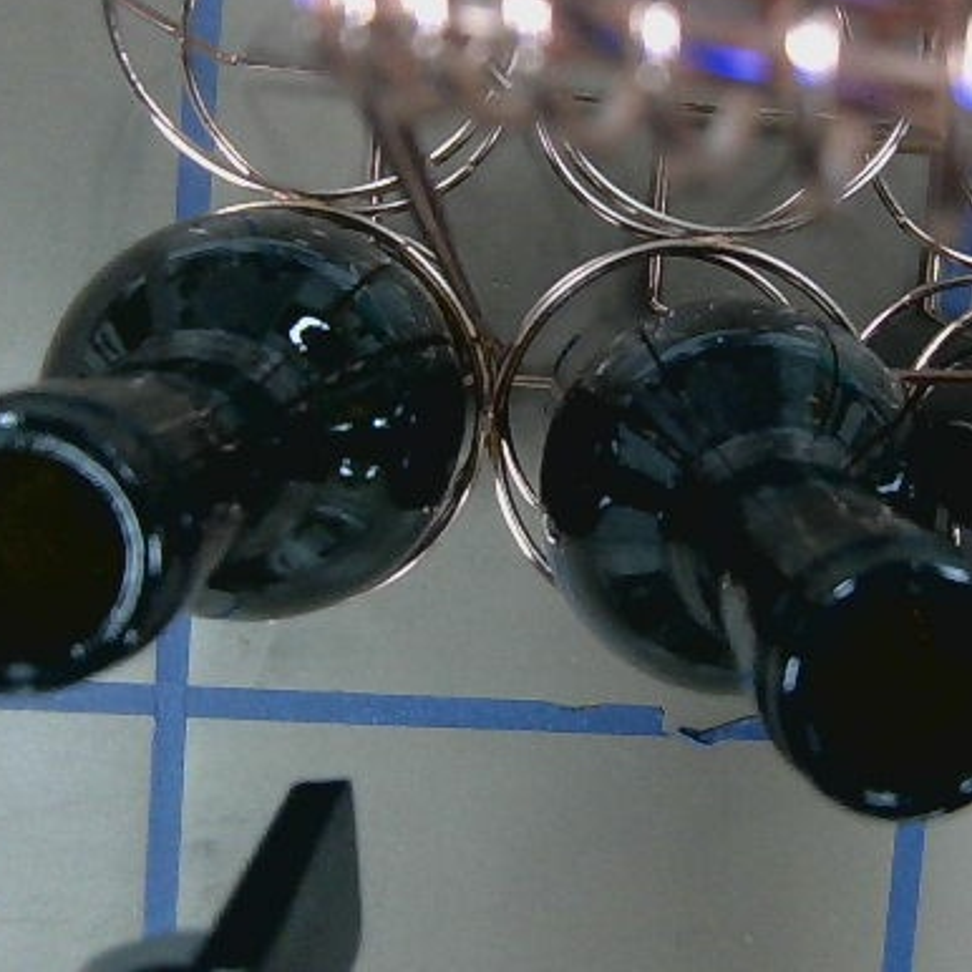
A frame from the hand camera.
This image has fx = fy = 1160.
Looking at the image, how far left or right of the fingertips is the bottle at x=240, y=436? Roughly is fine. Answer: 6 cm left
